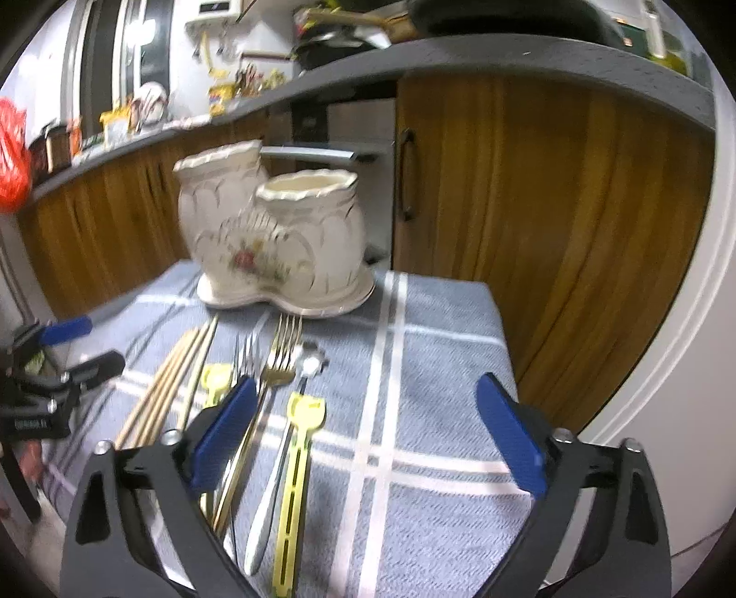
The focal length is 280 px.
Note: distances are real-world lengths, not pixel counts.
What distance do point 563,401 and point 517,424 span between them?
35.6 centimetres

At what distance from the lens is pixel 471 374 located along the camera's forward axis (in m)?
0.199

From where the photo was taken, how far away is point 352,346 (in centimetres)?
22.7

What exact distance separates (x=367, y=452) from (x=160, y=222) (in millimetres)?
1354

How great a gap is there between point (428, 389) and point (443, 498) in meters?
0.081

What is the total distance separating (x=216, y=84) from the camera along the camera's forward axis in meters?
1.103

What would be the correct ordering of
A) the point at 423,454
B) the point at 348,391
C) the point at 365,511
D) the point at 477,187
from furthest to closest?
the point at 477,187, the point at 348,391, the point at 423,454, the point at 365,511

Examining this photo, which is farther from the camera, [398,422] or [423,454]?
[398,422]

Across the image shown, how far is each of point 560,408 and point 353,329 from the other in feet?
1.096

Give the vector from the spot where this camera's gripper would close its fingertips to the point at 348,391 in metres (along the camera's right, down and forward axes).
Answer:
(-0.012, 0.026, 0.062)

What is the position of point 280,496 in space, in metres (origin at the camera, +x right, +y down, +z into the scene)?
(-0.047, 0.110, 0.128)

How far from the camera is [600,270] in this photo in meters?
0.227

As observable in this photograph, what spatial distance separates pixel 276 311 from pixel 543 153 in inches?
13.04

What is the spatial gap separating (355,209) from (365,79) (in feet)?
1.162

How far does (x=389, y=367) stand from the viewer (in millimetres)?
208

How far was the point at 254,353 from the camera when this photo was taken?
0.221 m

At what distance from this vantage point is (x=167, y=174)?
0.936m

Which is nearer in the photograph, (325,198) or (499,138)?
(325,198)

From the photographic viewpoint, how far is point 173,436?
0.202ft

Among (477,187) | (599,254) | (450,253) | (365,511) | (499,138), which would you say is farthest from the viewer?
(450,253)

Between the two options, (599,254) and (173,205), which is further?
(173,205)

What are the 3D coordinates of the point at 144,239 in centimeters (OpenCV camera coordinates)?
(-101.8, -28.7, 99.7)

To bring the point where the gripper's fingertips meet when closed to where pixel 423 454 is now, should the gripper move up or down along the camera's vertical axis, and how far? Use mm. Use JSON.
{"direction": "down", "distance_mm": 55}

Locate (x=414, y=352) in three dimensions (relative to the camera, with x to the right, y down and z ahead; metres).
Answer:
(0.039, 0.040, 0.221)

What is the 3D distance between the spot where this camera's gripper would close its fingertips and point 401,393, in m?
0.069

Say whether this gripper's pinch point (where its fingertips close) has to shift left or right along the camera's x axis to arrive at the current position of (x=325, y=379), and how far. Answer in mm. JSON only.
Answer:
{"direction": "left", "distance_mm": 30}

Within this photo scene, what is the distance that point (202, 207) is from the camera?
0.619 ft
